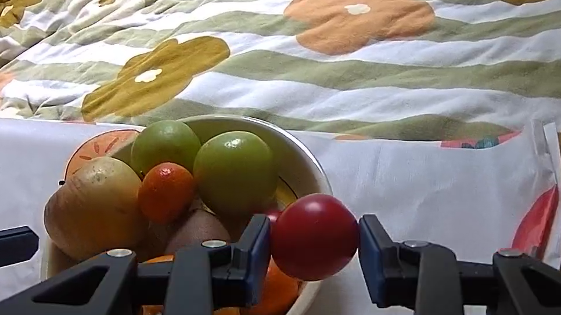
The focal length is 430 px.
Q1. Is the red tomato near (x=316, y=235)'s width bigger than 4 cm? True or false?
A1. False

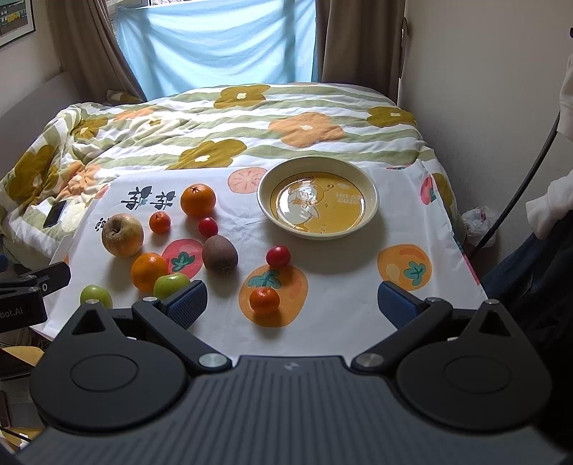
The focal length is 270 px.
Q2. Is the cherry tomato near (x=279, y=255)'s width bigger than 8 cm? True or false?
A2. False

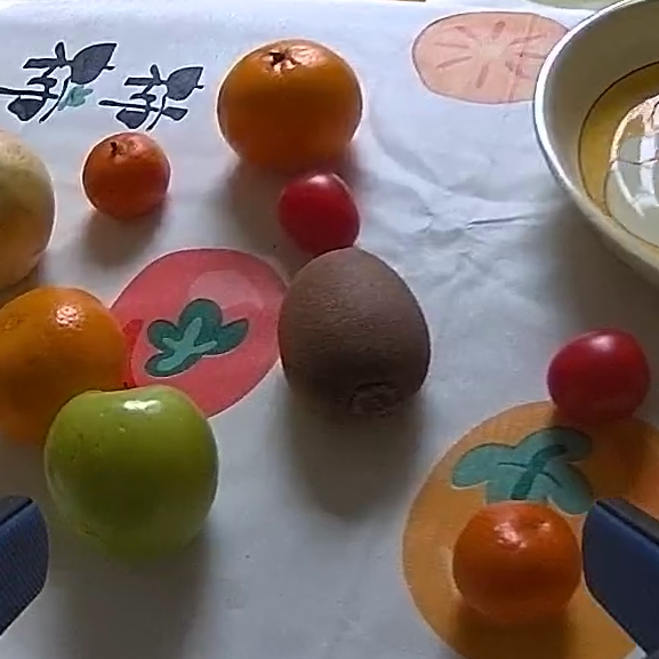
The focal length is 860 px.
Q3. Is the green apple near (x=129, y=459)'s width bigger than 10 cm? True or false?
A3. False

